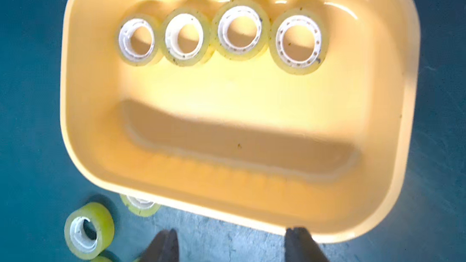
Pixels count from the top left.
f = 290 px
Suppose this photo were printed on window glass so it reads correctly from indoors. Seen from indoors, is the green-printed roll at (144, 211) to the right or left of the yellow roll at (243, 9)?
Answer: left
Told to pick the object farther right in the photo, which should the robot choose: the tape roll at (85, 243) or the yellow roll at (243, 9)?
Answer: the yellow roll
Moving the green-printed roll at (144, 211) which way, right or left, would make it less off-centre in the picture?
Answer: right
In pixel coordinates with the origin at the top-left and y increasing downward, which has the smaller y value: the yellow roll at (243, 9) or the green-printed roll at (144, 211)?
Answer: the yellow roll
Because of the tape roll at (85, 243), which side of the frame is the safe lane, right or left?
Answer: right
